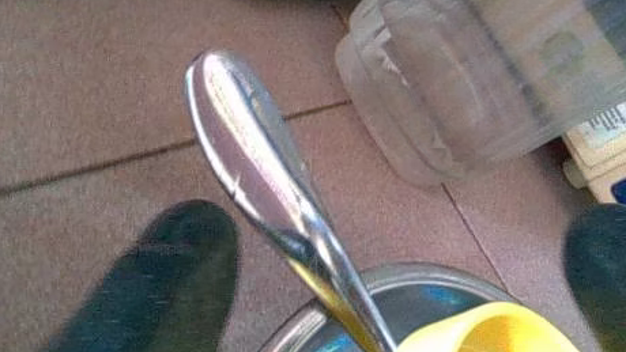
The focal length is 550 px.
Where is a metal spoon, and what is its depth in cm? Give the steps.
Pixel: (242, 131)
Opposite edges: (203, 55), (335, 317)
Size in the image = sqrt((335 - 203)**2 + (317 - 55)**2) = 293 px
Actual size ~ 5.9 cm
Depth = focal length * actual size / size in the image = 550 * 5.9 / 293 = 11.1 cm
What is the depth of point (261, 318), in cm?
14.2
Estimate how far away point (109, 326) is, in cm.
6.2
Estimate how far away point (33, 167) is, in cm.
12.0
